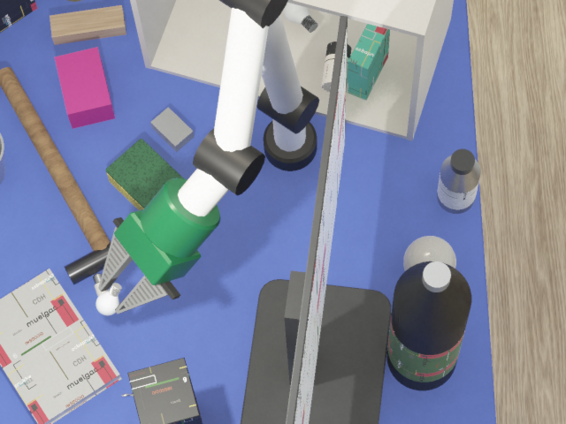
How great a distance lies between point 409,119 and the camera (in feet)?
6.918

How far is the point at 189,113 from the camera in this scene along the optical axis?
7.183 ft

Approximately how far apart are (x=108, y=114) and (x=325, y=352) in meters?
0.437

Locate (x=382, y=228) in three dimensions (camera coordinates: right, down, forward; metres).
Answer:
(0.129, 0.021, 2.121)

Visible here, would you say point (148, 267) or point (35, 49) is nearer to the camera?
point (148, 267)

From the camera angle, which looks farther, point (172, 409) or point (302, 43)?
point (302, 43)

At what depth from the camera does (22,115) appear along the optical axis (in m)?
2.169

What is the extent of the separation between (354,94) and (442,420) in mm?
455

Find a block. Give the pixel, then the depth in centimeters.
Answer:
[172, 129], 216.0 centimeters

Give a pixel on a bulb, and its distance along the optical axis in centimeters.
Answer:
[300, 16], 219.9 centimeters

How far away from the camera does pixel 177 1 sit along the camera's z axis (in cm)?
224.4

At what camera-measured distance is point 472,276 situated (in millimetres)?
2094

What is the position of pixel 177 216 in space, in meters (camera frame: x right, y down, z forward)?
(-0.115, 0.005, 1.771)

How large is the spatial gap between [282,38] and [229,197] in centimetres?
38.6

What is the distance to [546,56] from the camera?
10.388 feet

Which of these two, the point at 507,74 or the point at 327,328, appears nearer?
the point at 327,328

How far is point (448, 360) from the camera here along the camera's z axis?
1.946 metres

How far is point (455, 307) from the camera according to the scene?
5.935ft

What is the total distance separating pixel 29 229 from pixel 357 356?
0.461 meters
